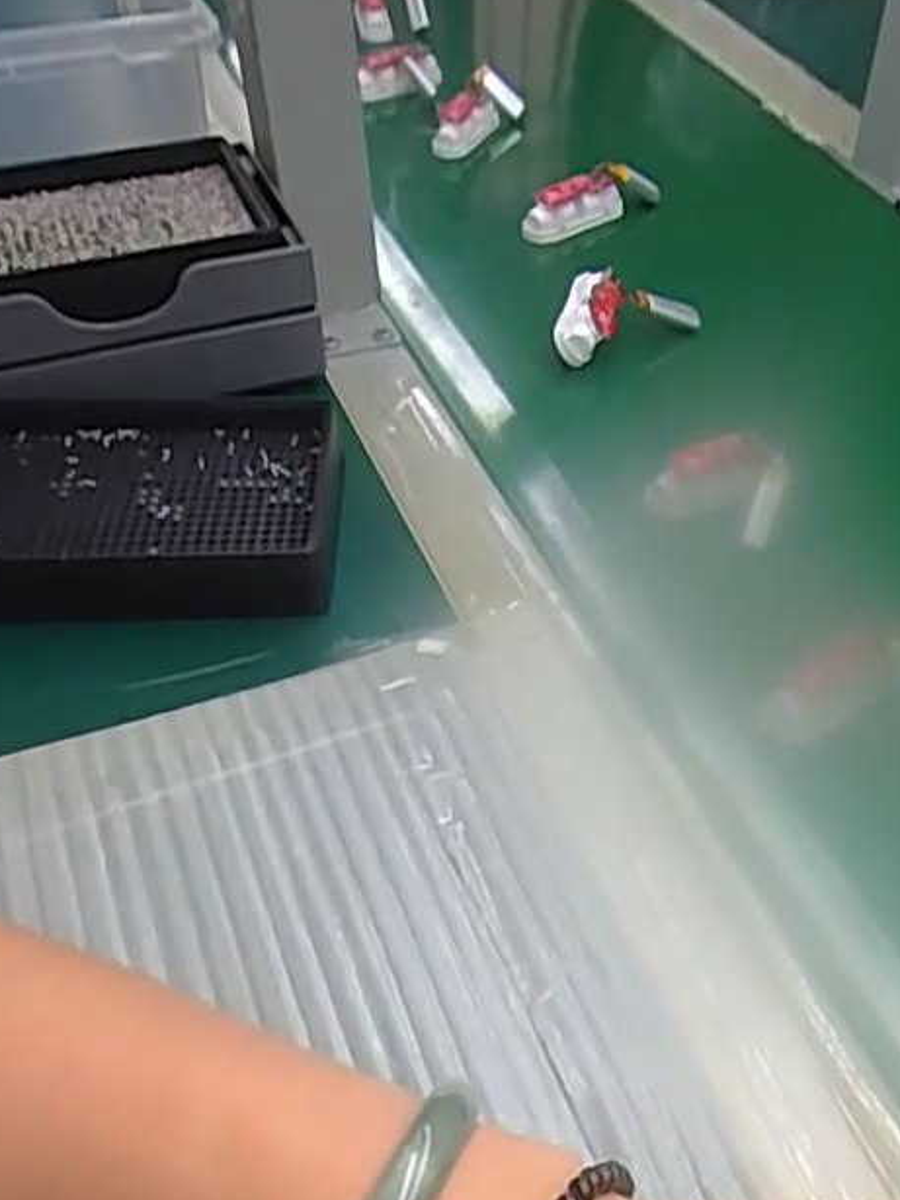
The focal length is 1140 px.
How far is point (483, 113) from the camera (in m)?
0.65
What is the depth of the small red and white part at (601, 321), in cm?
53.4
